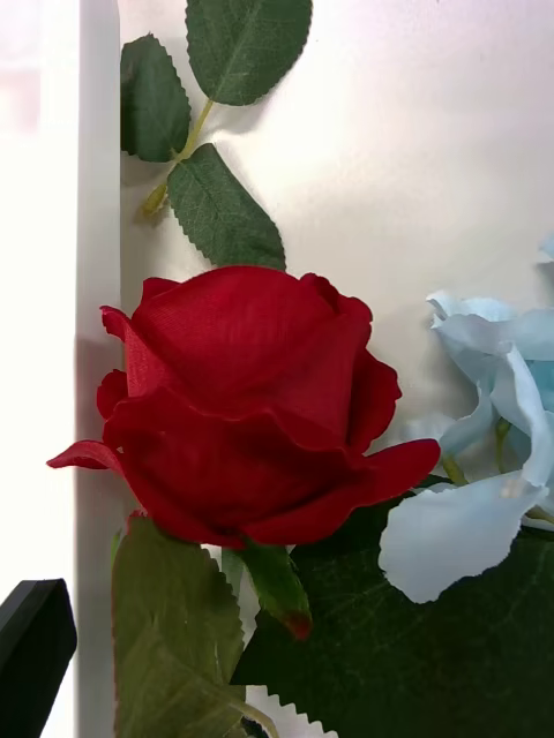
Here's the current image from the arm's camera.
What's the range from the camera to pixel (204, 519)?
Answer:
0.099 m
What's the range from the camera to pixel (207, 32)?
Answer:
0.153 m
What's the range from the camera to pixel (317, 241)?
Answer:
0.162 m
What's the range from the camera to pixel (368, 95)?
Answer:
0.162 m
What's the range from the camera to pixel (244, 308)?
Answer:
0.090 m
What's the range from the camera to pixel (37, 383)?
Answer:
0.128 m
